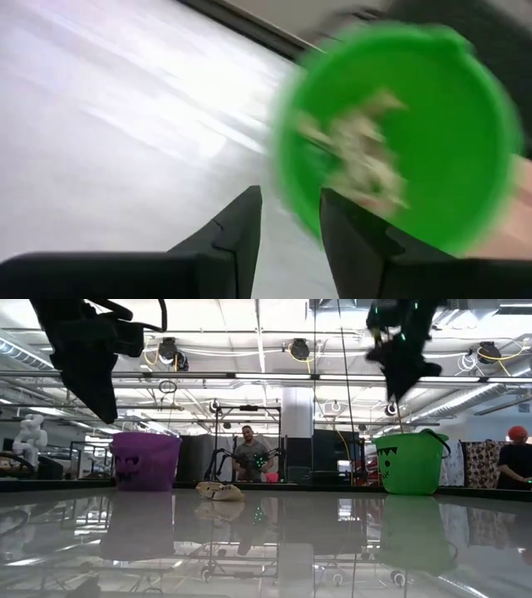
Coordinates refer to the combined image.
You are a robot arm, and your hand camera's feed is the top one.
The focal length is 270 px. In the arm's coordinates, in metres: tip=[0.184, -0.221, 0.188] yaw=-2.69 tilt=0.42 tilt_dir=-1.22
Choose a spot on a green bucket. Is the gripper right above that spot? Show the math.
Green bucket: at (465, 125)
Spot straight below the gripper: (277, 185)
Offset right in the image ~ 0.150 m
Offset up in the image ~ 0.046 m
Image right, in the arm's axes = (cos(yaw), sin(yaw)) = (cos(-2.69), sin(-2.69)) = (-0.900, -0.436)
Image up, in the arm's axes = (-sin(yaw), cos(yaw)) = (0.436, -0.900)
Move = offset right * image right + offset up * image up = 0.150 * (-0.900, -0.436) + 0.046 * (0.436, -0.900) = (-0.115, -0.107) m
New position = tip + move = (0.184, -0.221) + (-0.115, -0.107) = (0.069, -0.328) m
Length of the move = sqrt((-0.115)**2 + (-0.107)**2) = 0.157 m
Lined up (within 0.02 m)? 0.157 >= 0.02, so no
